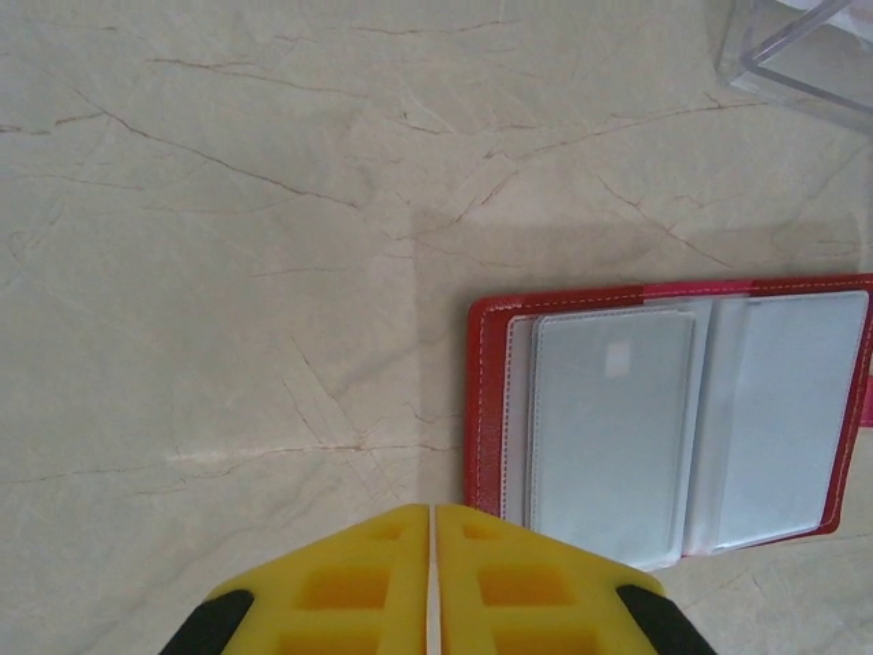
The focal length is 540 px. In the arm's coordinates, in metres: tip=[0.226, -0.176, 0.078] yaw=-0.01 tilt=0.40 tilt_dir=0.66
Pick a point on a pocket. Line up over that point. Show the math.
Pocket: at (607, 410)
Spot straight below the gripper: (361, 410)
Offset right in the image ≈ 0.073 m
Offset up in the image ≈ -0.005 m
Image right, in the arm's axes = (cos(yaw), sin(yaw)) = (cos(-0.01), sin(-0.01)) = (1.000, -0.010)
Image up, in the arm's axes = (-sin(yaw), cos(yaw)) = (0.010, 1.000)
Move = offset right × image right + offset up × image up = 0.073 × (1.000, -0.010) + (-0.005) × (0.010, 1.000) = (0.073, -0.006) m
Target = tip + move = (0.226, -0.176) + (0.073, -0.006) = (0.299, -0.182) m
Distance to move = √(0.073² + (-0.006)²) = 0.073 m
Lined up already (within 0.02 m)? 0.073 ≥ 0.02, so no
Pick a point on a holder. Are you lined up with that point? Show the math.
Holder: at (489, 410)
Spot straight below the gripper: (361, 410)
Offset right in the image ≈ 0.035 m
Offset up in the image ≈ -0.002 m
Image right, in the arm's axes = (cos(yaw), sin(yaw)) = (cos(-0.01), sin(-0.01)) = (1.000, -0.010)
Image up, in the arm's axes = (-sin(yaw), cos(yaw)) = (0.010, 1.000)
Move = offset right × image right + offset up × image up = 0.035 × (1.000, -0.010) + (-0.002) × (0.010, 1.000) = (0.035, -0.002) m
Target = tip + move = (0.226, -0.176) + (0.035, -0.002) = (0.261, -0.178) m
Distance to move = √(0.035² + (-0.002)²) = 0.035 m
Lined up (within 0.02 m)? 0.035 ≥ 0.02, so no
